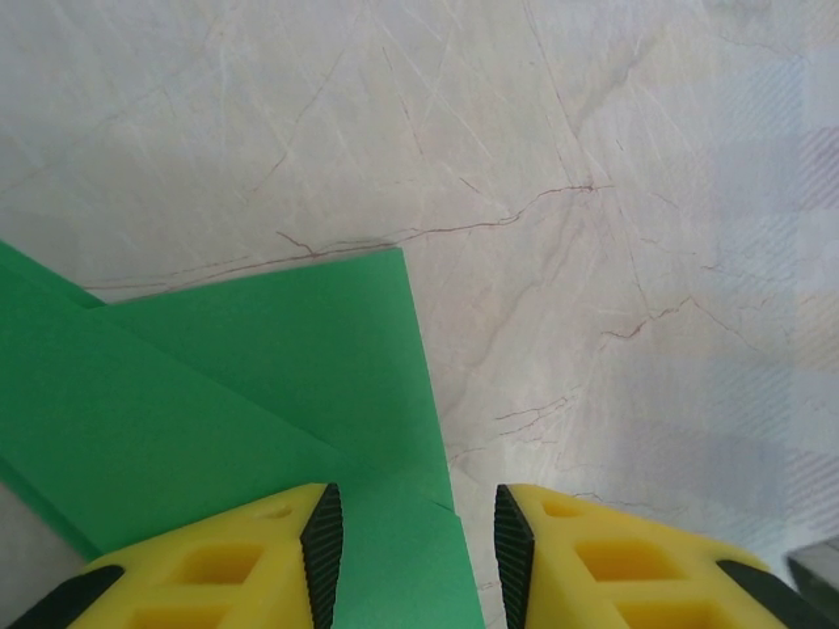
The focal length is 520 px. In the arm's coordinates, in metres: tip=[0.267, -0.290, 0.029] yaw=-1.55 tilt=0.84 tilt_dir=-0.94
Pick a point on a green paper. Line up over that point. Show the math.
Green paper: pixel (123, 439)
Where the gripper would land: (372, 492)
Offset right in the picture ≈ -0.044 m
Offset up in the picture ≈ 0.018 m
Picture right, in the arm's axes = (cos(yaw), sin(yaw)) = (cos(-1.55), sin(-1.55)) = (0.021, -1.000)
Picture up, in the arm's axes = (-sin(yaw), cos(yaw)) = (1.000, 0.021)
Move = offset right × picture right + offset up × picture up = -0.044 × (0.021, -1.000) + 0.018 × (1.000, 0.021) = (0.017, 0.044) m
Goal = tip + move = (0.267, -0.290) + (0.017, 0.044) = (0.284, -0.246) m
Distance to move = √(0.017² + 0.044²) = 0.047 m
Lined up already (within 0.02 m)? 0.047 ≥ 0.02, so no
